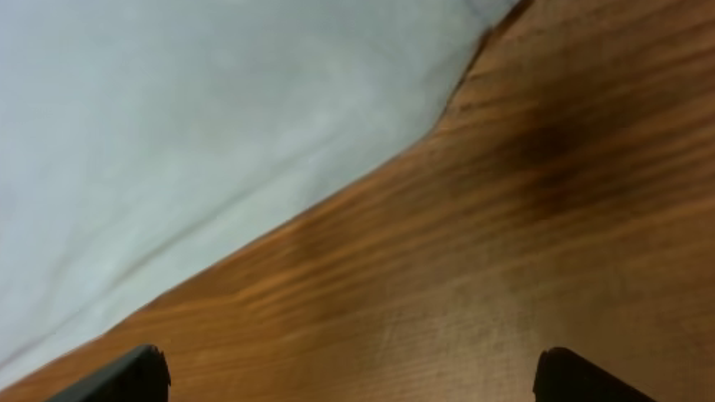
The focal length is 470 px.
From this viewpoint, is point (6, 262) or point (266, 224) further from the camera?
point (6, 262)

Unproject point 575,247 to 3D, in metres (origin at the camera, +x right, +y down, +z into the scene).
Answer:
(0.060, 0.013, 0.129)

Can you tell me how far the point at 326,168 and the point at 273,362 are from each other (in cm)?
7.5

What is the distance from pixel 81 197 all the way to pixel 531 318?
0.157m

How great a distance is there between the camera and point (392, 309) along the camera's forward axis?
148 millimetres

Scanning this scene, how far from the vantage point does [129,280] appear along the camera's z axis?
0.560 feet

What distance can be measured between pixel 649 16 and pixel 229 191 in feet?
0.407

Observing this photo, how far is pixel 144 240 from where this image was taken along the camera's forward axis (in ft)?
0.536

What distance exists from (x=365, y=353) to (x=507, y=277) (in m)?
0.054

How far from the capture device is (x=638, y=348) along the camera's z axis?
0.132 m

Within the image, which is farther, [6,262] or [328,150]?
[6,262]

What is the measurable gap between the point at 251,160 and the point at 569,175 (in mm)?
92

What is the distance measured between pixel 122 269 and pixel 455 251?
0.121 metres

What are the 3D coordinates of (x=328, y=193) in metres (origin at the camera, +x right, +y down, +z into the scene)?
(-0.009, -0.002, 0.142)

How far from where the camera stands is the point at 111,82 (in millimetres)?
149

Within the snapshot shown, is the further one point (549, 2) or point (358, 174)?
point (358, 174)

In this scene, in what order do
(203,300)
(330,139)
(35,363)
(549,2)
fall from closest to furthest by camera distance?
1. (549,2)
2. (330,139)
3. (203,300)
4. (35,363)

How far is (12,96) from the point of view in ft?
0.524

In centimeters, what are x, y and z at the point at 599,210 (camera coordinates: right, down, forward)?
(6.4, 0.2, 12.4)

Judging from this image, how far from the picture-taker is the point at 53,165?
164mm

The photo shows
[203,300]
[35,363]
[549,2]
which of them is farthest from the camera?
[35,363]

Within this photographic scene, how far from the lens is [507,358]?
0.143 metres

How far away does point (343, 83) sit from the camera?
13.1 cm
